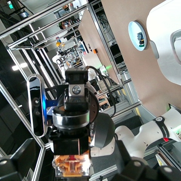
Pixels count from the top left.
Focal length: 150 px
(1) The switch at pixel <71, 166>: offset from the fingertips, in the hand frame? Give it in cm.
Solution: left 0.4 cm; down 1.6 cm; back 1.6 cm
